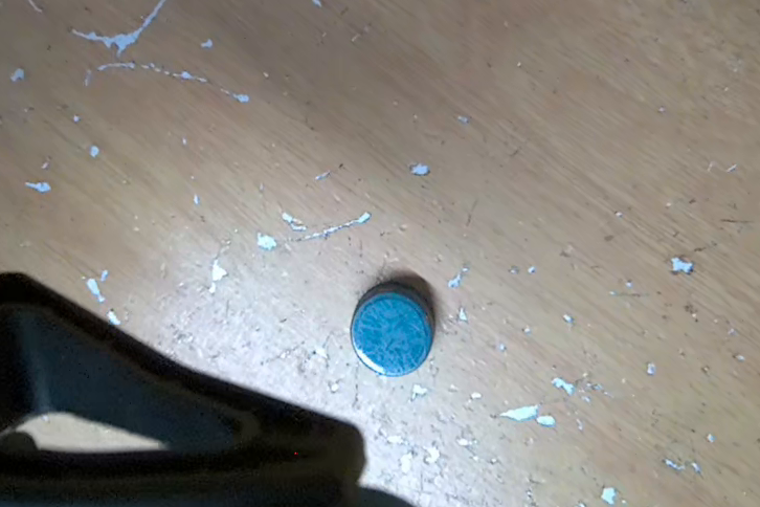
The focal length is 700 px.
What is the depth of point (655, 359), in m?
0.271
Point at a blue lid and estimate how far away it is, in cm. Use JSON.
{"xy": [388, 323], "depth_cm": 27.6}
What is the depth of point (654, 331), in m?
0.269
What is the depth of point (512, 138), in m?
0.269
